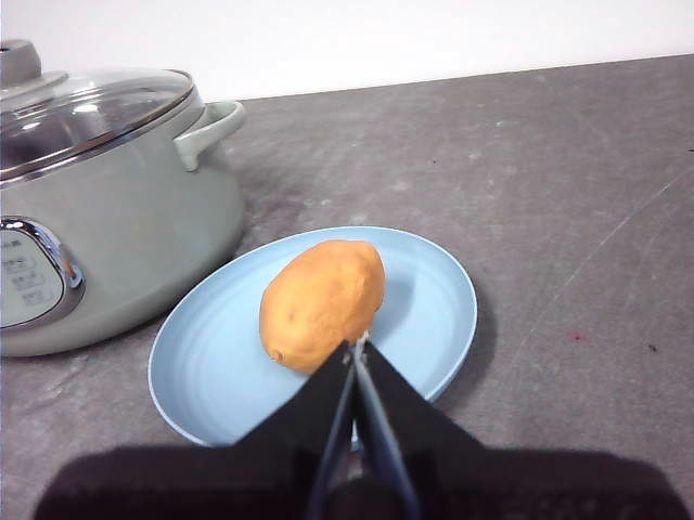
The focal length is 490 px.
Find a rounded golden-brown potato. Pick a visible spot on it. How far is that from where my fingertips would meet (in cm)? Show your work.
Where the fingertips would meet: pixel (355, 352), depth ≈ 13.4 cm
Rounded golden-brown potato: pixel (321, 302), depth ≈ 26.7 cm
Forward = object depth - fingertip depth = 26.7 - 13.4 = 13.3 cm
Right of the fingertips ≈ -1.9 cm
Down from the fingertips ≈ -0.1 cm
Straight-line distance = sqrt(forward^2 + right^2 + down^2) = sqrt(13.3^2 + (-1.9)^2 + (-0.1)^2) = 13.4 cm
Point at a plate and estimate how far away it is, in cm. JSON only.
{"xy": [215, 384], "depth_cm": 29.5}
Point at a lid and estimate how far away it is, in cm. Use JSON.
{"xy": [35, 119], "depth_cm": 36.5}
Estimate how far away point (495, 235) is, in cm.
37.5
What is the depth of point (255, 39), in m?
0.796
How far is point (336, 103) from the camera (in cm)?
73.8
